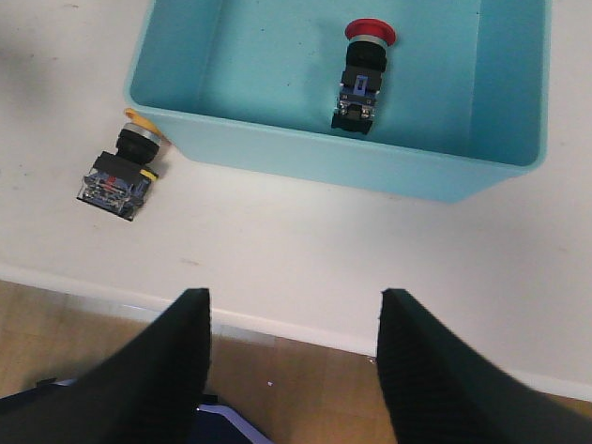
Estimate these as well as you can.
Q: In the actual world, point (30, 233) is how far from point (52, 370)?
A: 78.7 centimeters.
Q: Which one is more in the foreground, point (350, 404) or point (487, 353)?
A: Point (487, 353).
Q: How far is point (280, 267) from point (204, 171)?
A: 9.6 centimeters.
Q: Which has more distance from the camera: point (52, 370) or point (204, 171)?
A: Point (52, 370).
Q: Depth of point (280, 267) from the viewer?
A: 34.8 centimeters.
